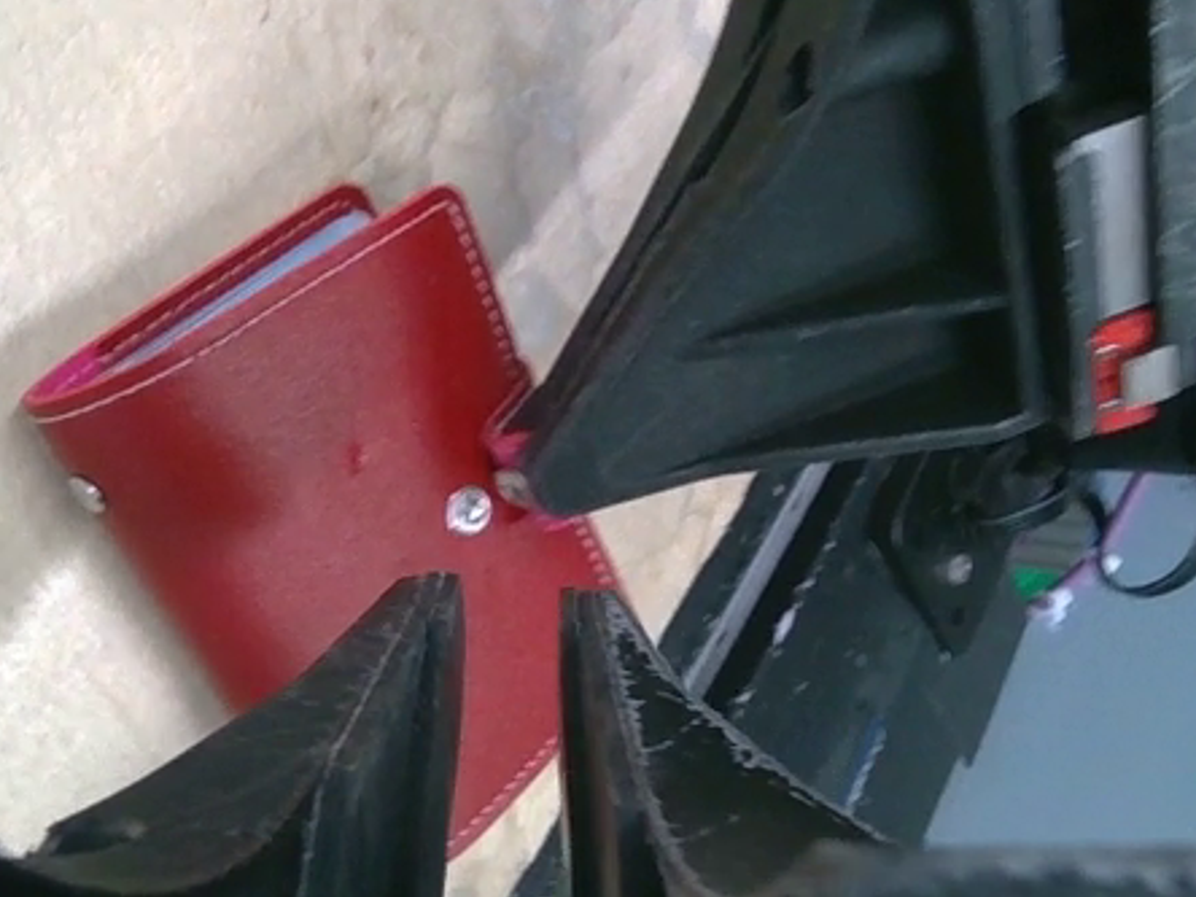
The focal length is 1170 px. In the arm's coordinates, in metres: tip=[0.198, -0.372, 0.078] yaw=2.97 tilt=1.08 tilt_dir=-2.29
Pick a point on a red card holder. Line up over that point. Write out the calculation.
Red card holder: at (270, 421)
Going straight down, the gripper lands at: (291, 564)
Offset right in the picture ≈ -0.006 m
Offset up in the picture ≈ 0.022 m
Picture right, in the arm's axes = (cos(yaw), sin(yaw)) = (cos(2.97), sin(2.97)) = (-0.985, 0.171)
Picture up, in the arm's axes = (-sin(yaw), cos(yaw)) = (-0.171, -0.985)
Move = offset right × picture right + offset up × picture up = -0.006 × (-0.985, 0.171) + 0.022 × (-0.171, -0.985) = (0.002, -0.023) m
Target = tip + move = (0.198, -0.372) + (0.002, -0.023) = (0.200, -0.395) m
Distance to move = √(0.002² + (-0.023)²) = 0.023 m
Lined up before moving (within 0.02 m)? 0.023 ≥ 0.02, so no
